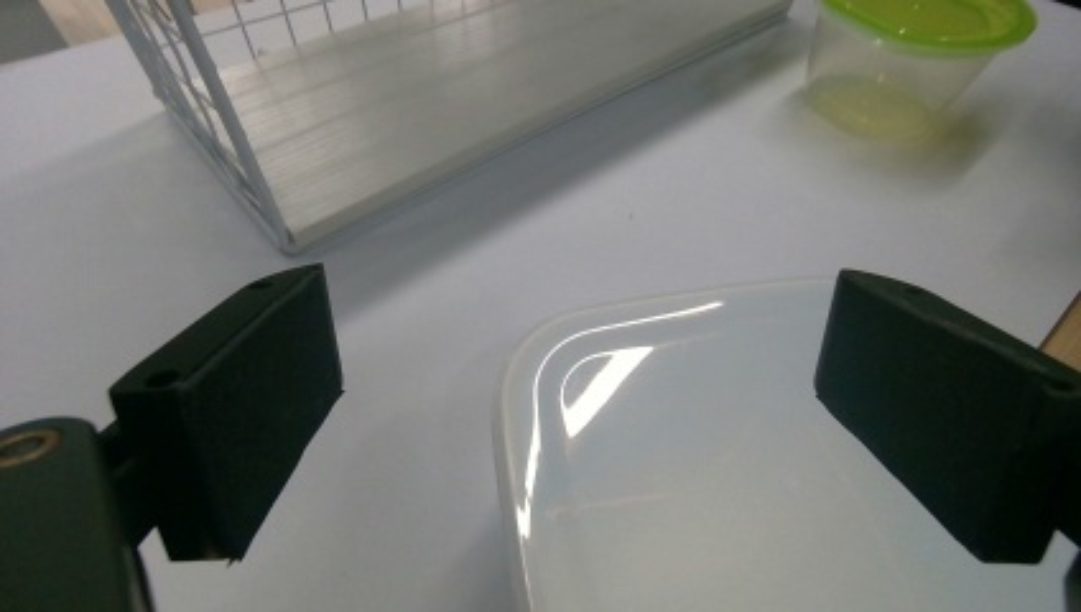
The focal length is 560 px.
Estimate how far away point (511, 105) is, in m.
0.30
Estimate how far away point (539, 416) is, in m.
0.20
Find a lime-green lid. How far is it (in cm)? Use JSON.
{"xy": [993, 31], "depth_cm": 27.7}
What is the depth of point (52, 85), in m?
0.33
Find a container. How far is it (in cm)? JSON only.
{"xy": [903, 52], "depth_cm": 27.3}
